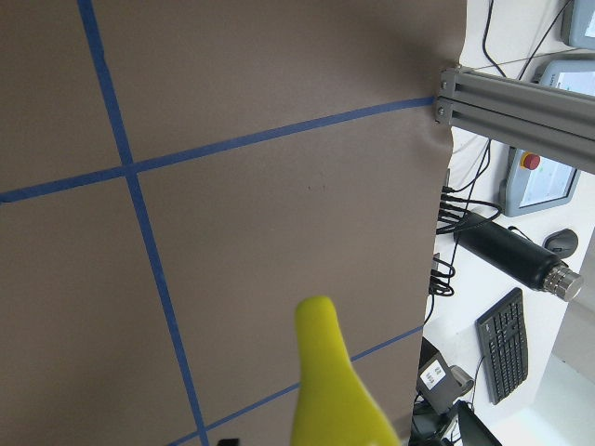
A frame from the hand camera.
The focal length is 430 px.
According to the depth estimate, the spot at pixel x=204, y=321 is 51.8 cm from the camera.
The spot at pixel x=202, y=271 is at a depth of 48.4 cm.
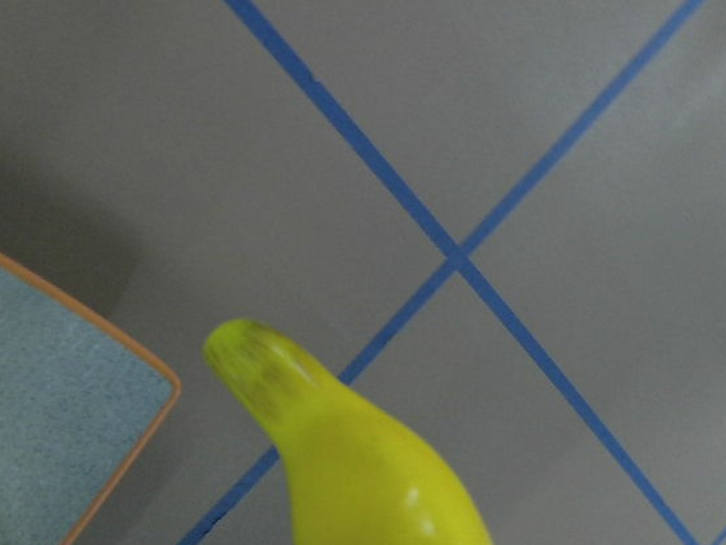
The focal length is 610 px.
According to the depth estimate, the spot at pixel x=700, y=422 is 50.1 cm from the camera.
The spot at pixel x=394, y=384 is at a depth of 38.3 cm.
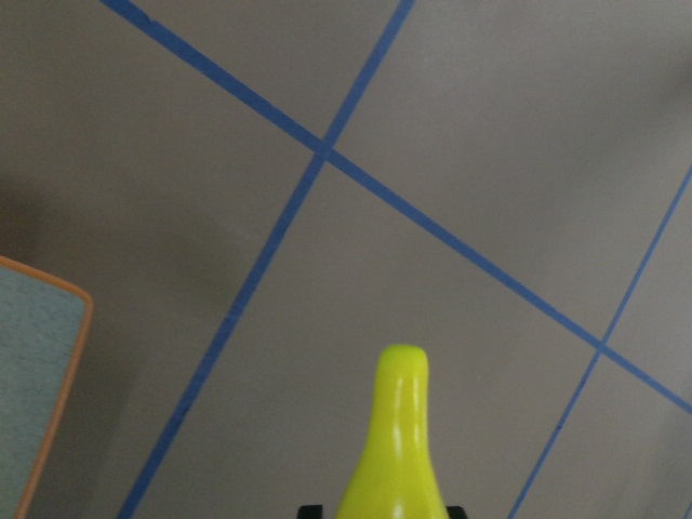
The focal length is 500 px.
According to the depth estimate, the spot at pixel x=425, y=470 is 15.8 cm from the camera.
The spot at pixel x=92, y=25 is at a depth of 28.3 cm.
